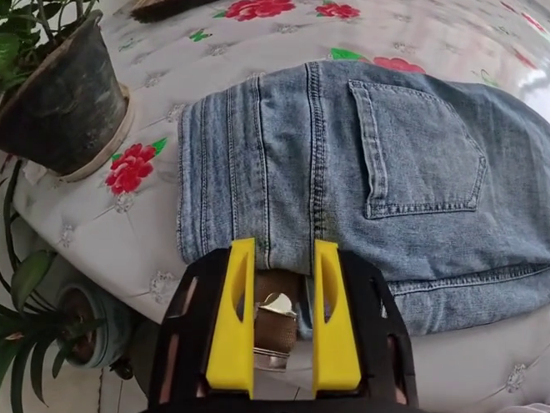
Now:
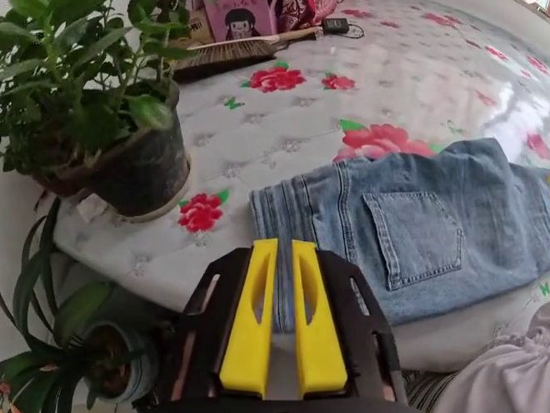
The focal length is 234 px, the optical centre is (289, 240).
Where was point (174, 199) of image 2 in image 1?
[104, 153]
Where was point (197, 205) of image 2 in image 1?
[129, 159]
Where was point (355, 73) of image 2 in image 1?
[363, 4]
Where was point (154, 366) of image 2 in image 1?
[124, 334]
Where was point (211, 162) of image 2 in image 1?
[156, 104]
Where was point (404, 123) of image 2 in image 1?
[421, 60]
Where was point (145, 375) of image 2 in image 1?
[113, 341]
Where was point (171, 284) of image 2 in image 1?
[91, 260]
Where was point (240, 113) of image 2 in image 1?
[204, 45]
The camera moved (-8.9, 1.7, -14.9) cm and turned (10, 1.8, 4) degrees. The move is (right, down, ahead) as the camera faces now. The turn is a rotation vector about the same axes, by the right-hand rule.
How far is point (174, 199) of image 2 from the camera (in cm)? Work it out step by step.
Same point in image 1: (104, 153)
Lens distortion: too large to triangulate
Depth ≈ 47.8 cm
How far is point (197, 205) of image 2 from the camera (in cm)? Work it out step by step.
Same point in image 1: (129, 159)
Lens distortion: too large to triangulate
Depth ≈ 49.1 cm
